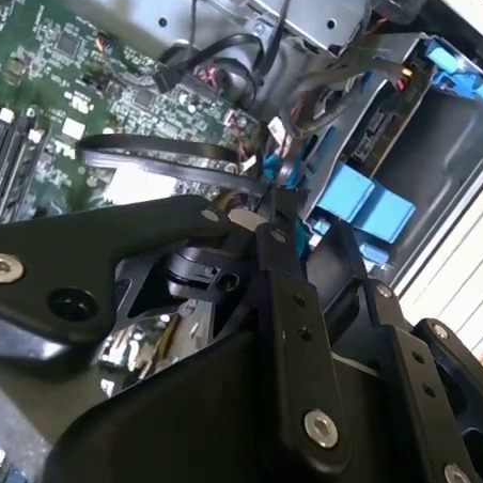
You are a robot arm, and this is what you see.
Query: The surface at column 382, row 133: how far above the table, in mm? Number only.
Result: 143
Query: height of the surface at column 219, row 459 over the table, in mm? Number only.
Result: 316
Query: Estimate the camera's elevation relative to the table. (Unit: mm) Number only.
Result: 357
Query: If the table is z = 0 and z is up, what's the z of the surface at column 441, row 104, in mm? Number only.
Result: 79
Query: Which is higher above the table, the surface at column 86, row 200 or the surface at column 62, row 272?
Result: surface at column 62, row 272
